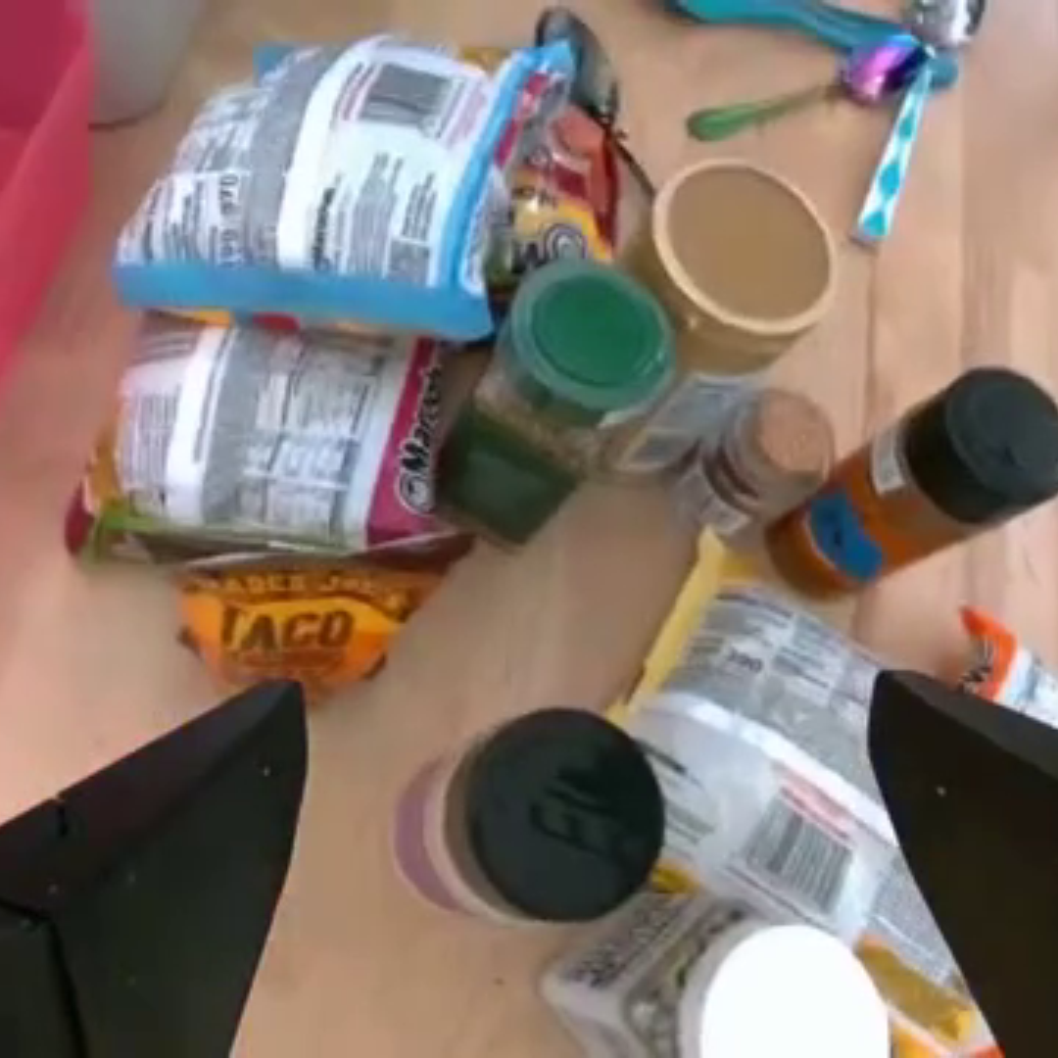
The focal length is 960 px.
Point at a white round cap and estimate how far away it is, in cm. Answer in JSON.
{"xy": [786, 1000], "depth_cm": 20.1}
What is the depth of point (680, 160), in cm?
41.7
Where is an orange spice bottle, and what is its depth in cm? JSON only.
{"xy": [968, 465], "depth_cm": 26.6}
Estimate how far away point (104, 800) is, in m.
0.074
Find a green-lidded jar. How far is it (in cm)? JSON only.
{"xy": [577, 377], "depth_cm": 23.9}
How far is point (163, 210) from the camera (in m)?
0.274
